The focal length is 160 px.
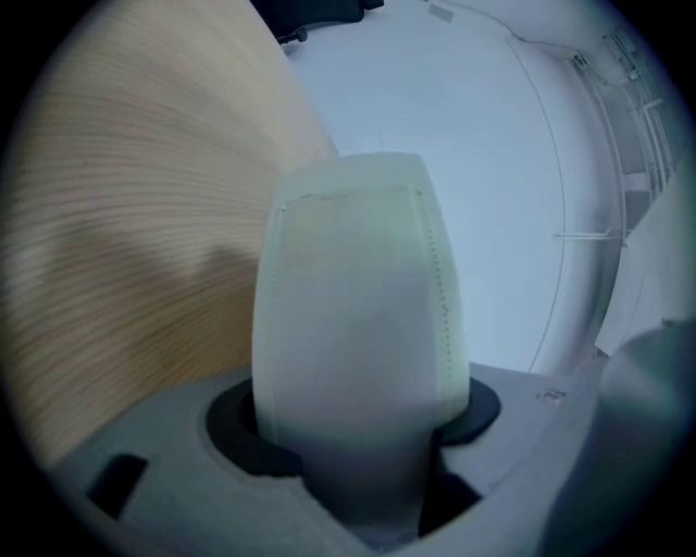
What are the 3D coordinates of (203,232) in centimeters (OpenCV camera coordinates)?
(-12.8, -3.8, 11.1)

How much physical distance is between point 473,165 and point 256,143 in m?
0.933

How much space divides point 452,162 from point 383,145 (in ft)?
1.144

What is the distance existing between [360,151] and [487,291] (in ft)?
3.254

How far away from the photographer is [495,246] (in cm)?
69.5

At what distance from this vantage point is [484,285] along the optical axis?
75.6cm

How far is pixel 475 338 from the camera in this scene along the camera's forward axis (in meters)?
0.841

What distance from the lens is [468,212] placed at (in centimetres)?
68.0

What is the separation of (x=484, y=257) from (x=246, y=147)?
1.001 m

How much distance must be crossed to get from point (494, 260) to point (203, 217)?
1.074m

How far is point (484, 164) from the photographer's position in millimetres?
596

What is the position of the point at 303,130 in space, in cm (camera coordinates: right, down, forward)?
(-10.9, -32.9, 28.9)

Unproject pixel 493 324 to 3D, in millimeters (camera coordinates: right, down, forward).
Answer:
(864, 301, 802)

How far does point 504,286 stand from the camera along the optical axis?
73.7 cm

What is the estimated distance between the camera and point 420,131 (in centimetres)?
60.9

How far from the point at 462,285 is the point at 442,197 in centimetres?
46.5

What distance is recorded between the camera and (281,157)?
0.216 m

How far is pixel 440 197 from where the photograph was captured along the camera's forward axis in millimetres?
685
